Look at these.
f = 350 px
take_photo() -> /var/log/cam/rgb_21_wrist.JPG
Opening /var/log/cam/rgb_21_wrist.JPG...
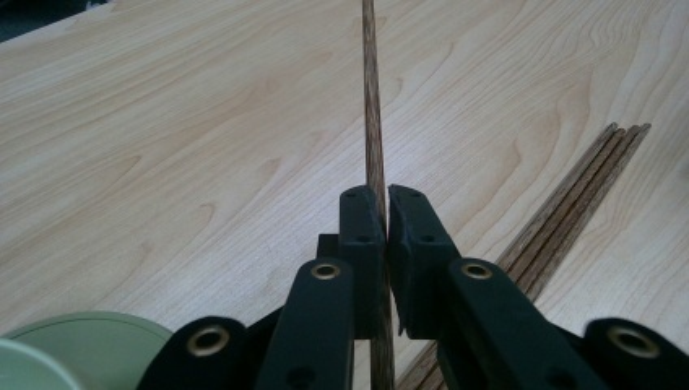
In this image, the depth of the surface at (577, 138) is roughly 10 inches.
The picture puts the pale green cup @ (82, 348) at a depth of 7 inches.
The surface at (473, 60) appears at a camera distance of 11 inches.
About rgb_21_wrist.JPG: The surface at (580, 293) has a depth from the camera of 8 inches.
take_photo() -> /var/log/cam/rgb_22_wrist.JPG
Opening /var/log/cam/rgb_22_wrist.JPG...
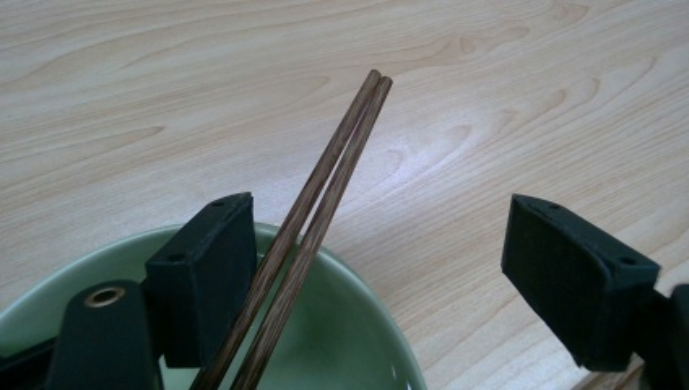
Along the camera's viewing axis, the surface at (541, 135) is 9 inches out.
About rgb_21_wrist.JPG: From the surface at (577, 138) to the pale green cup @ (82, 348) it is 13 inches.
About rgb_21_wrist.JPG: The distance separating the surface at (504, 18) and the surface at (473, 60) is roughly 3 inches.
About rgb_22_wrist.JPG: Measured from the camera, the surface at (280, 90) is 8 inches away.
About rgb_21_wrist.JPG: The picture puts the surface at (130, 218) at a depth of 8 inches.
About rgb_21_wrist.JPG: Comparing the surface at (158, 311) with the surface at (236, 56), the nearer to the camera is the surface at (158, 311).
